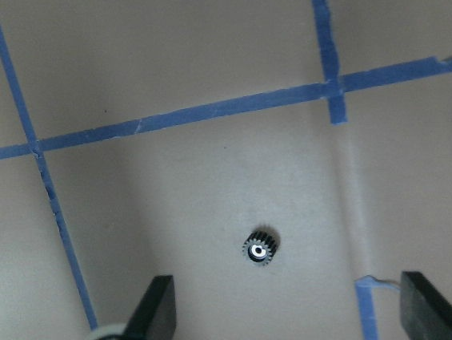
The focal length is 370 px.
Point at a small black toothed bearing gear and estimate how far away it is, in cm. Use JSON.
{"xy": [260, 247], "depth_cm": 25.4}
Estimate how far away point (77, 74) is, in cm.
27.2
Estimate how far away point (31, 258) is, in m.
0.336
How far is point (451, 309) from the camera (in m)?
0.115
